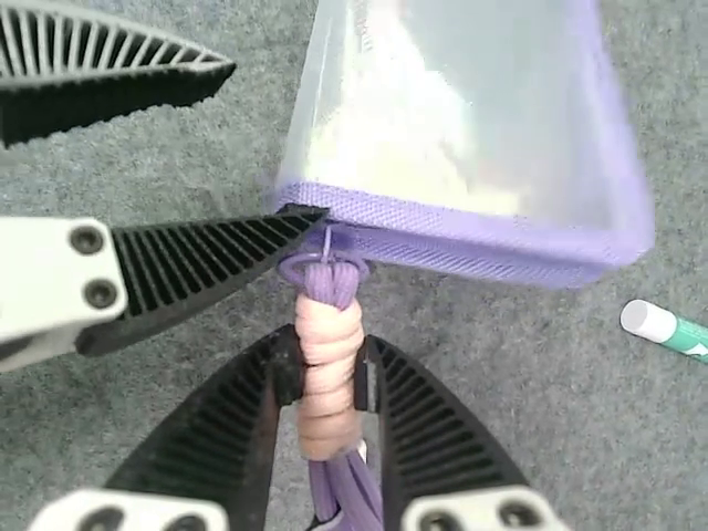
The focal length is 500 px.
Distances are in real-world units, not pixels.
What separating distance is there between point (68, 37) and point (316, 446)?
113 mm

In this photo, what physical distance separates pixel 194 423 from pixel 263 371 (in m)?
0.021

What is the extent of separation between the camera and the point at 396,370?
0.118 m

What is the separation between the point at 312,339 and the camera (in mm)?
124

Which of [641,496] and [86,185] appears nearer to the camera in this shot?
[86,185]

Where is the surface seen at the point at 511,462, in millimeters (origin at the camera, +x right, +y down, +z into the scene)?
(26, 34, 86)

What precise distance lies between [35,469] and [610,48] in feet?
1.203

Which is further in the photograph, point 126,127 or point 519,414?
point 519,414

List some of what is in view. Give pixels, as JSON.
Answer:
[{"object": "pouch", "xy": [465, 123]}]

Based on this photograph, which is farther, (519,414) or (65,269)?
(519,414)

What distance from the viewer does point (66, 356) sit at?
23.9 centimetres

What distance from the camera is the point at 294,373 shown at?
117 millimetres

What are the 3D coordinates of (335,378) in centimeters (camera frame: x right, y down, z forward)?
(-0.7, 2.8, 12.3)

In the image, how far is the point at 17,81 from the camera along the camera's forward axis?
0.361 ft

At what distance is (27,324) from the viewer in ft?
0.273

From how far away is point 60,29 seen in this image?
114mm

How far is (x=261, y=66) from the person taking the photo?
242 millimetres

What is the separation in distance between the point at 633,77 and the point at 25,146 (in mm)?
311
